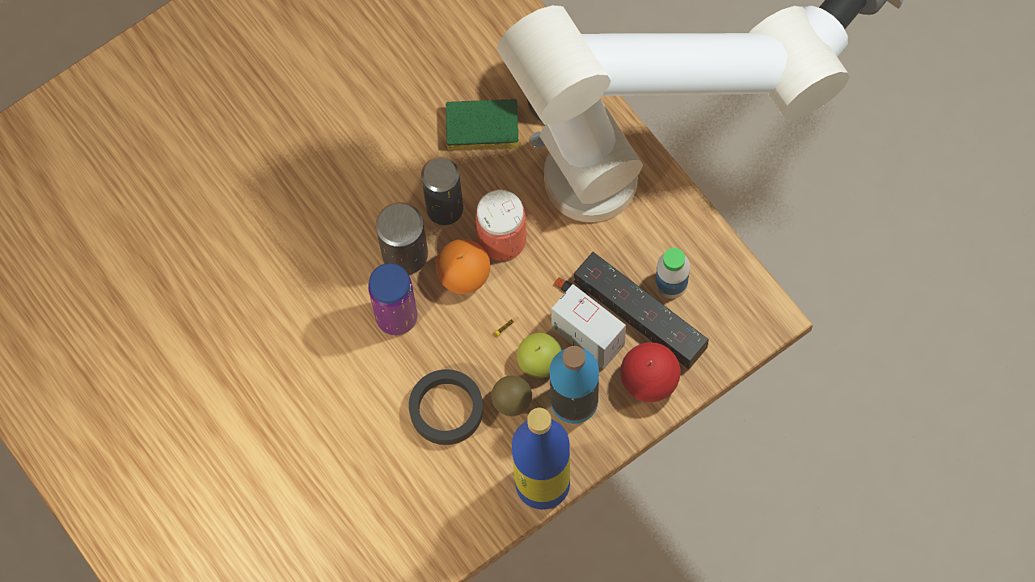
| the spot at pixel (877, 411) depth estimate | 429 cm. |
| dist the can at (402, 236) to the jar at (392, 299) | 10 cm. |
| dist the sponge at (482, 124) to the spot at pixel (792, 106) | 52 cm. |
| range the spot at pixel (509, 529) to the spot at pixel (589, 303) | 33 cm. |
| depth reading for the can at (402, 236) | 332 cm. |
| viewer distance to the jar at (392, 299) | 326 cm. |
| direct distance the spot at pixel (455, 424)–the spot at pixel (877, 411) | 119 cm. |
